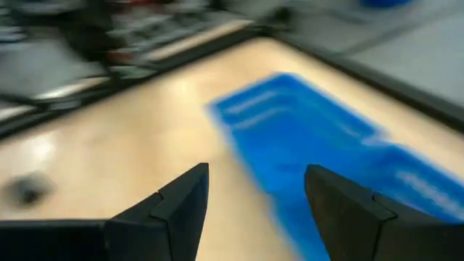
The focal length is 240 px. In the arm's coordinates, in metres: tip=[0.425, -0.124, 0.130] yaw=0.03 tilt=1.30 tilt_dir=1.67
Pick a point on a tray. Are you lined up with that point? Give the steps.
Tray: at (318, 156)
Spot straight below the gripper: below the image
Error right in the image ≈ 0.056 m
Error up in the image ≈ 0.114 m
Image right, in the arm's axes = (cos(yaw), sin(yaw)) = (cos(0.03), sin(0.03)) = (1.000, 0.030)
Image up, in the arm's axes = (-sin(yaw), cos(yaw)) = (-0.030, 1.000)
Move = error right × image right + error up × image up = 0.056 × (1.000, 0.030) + 0.114 × (-0.030, 1.000) = (0.053, 0.116) m
Target = tip + move = (0.425, -0.124) + (0.053, 0.116) = (0.478, -0.008) m
Length of the move = √(0.053² + 0.116²) = 0.128 m
Lined up (within 0.02 m)? 0.128 ≥ 0.02, so no
